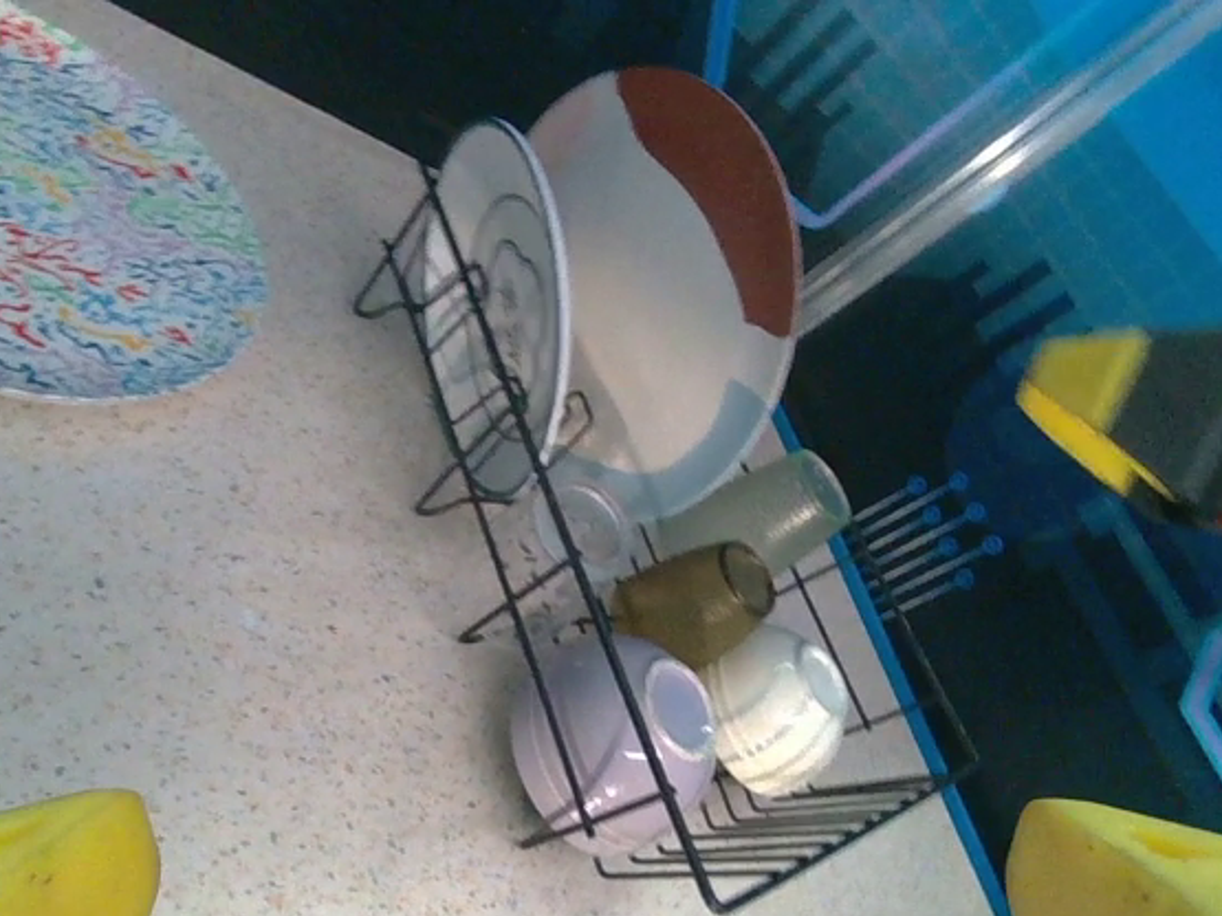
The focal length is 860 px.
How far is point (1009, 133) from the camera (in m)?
0.845
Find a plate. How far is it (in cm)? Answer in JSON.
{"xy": [494, 192], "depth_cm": 47.0}
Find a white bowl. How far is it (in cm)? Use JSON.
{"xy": [778, 692], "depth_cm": 52.0}
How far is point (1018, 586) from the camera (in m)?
0.819
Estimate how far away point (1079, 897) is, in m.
0.081
